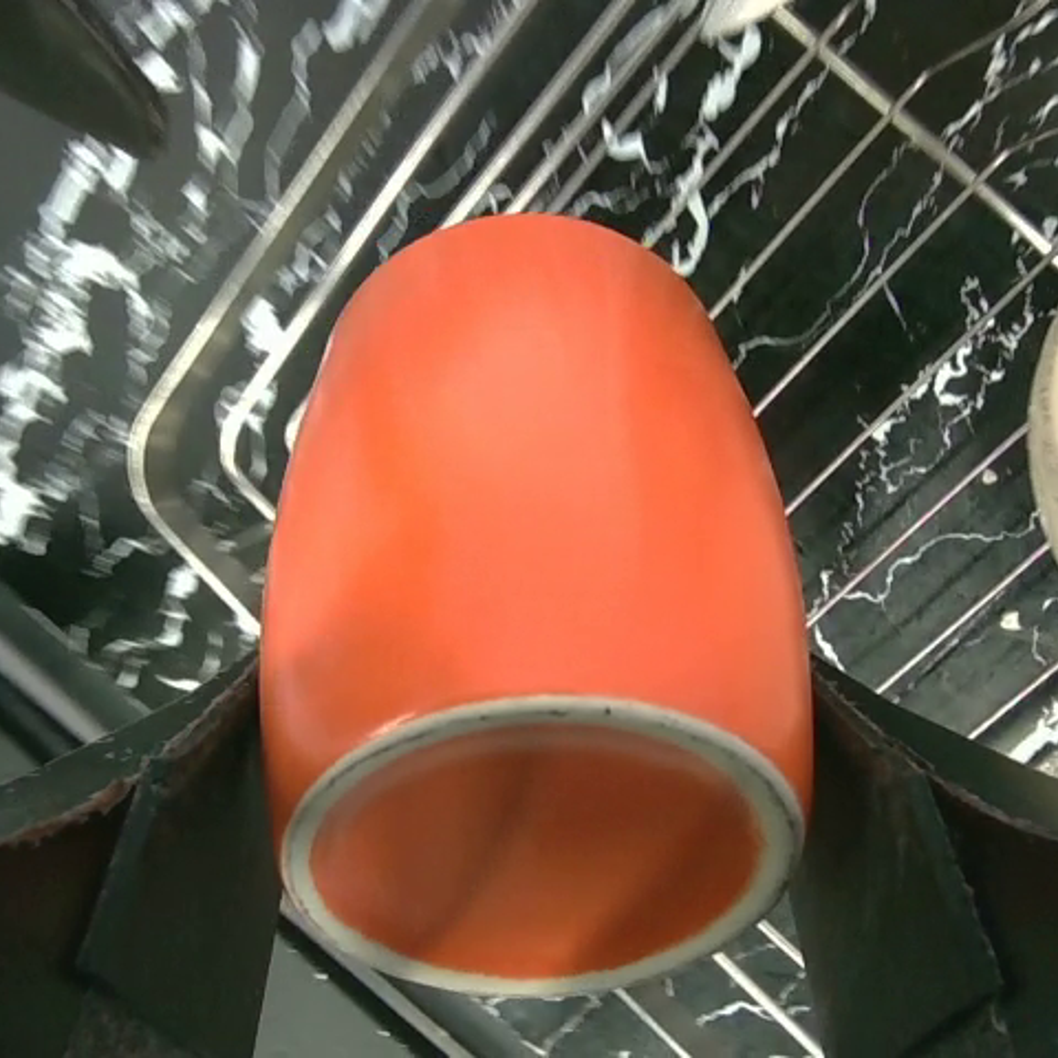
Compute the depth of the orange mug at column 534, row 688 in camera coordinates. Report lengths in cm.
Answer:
8.1 centimetres
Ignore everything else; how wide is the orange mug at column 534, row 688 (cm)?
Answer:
6.5 centimetres
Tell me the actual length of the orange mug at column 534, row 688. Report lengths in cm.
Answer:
11.3 centimetres
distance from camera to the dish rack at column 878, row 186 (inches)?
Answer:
10.7 inches
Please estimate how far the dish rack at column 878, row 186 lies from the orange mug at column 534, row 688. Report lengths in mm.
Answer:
253 millimetres
